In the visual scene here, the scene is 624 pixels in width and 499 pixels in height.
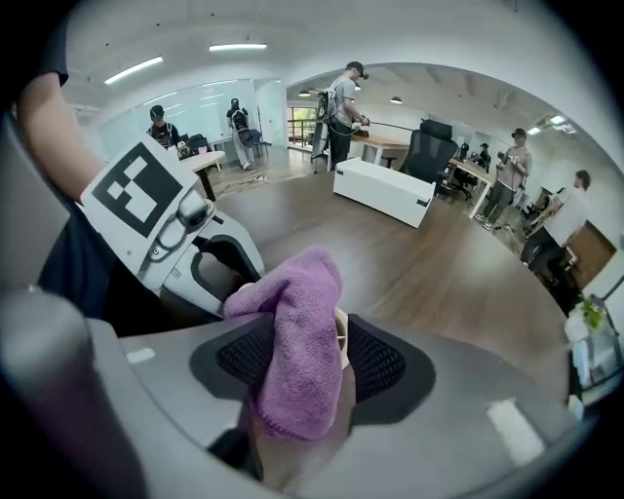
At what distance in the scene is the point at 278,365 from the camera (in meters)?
0.082

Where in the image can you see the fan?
(341, 335)

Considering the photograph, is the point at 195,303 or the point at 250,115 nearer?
the point at 195,303

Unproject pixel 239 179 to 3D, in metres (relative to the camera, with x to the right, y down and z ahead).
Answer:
(-1.489, -1.310, 2.717)

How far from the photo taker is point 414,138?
121.5cm

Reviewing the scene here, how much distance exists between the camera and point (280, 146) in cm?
462.9

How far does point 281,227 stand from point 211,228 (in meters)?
0.167

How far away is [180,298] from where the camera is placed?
0.363 ft

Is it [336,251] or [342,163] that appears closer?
[336,251]

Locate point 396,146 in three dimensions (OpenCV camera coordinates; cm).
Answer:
(115.5, -133.1, 165.1)

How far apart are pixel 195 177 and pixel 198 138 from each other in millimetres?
4533

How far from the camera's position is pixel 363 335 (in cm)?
7.0

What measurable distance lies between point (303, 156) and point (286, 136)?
1.406 m

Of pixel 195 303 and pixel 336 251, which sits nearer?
pixel 195 303

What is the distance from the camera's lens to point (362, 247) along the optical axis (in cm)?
26.2

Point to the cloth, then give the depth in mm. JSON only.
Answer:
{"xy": [298, 341], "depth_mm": 84}

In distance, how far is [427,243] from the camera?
0.269 m

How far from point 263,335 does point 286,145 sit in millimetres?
5726

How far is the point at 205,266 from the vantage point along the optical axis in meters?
0.227
